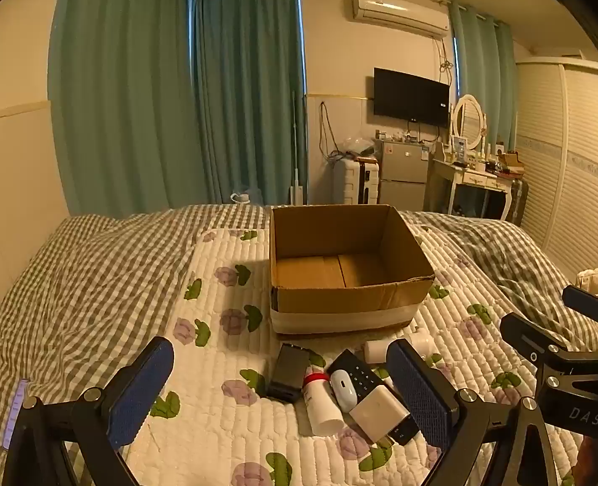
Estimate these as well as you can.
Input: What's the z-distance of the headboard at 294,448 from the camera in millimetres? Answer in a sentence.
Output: I can't see the headboard here.
Input: Along the viewing direction, how far away is the spot at pixel 346,163 in millimetres? Tell me briefly.
Output: Somewhere near 1785 mm.
Input: Report the point-to-point distance between the spot at pixel 215,468 and the floral quilt at 221,432. (Unit: millimetres) Tell me briefly.
Output: About 43 mm.
Input: does the spot at pixel 170,417 exceed 400 mm in distance from the camera
(yes/no)
Output: no
